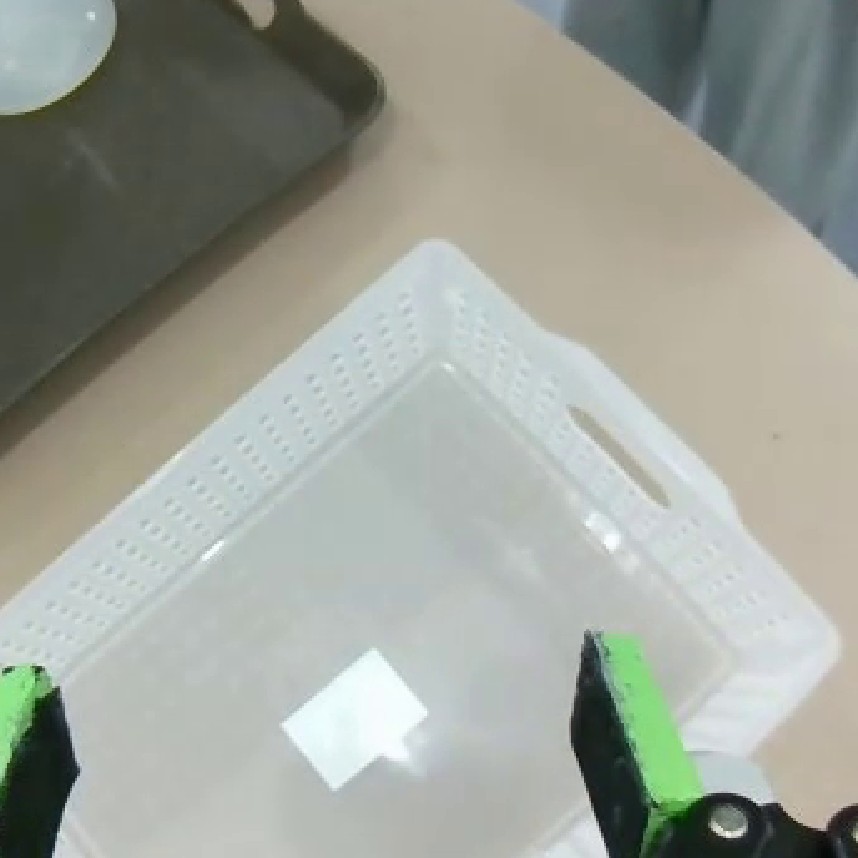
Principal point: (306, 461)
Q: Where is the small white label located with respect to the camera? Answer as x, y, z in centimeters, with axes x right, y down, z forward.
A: (2.1, 10.7, 36.3)
